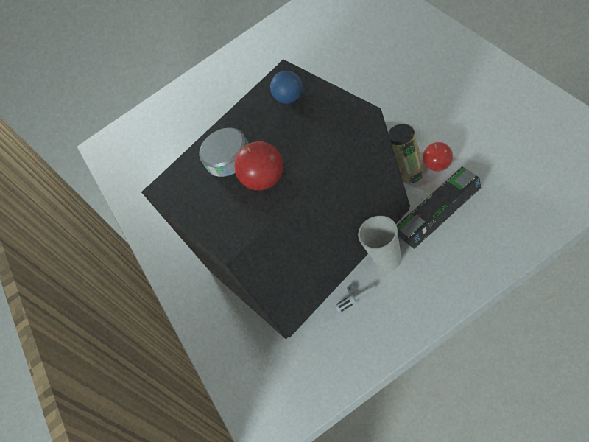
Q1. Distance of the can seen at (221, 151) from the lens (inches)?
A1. 42.4

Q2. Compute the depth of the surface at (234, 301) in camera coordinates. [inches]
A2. 51.3

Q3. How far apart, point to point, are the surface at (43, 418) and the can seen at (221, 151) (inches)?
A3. 64.1

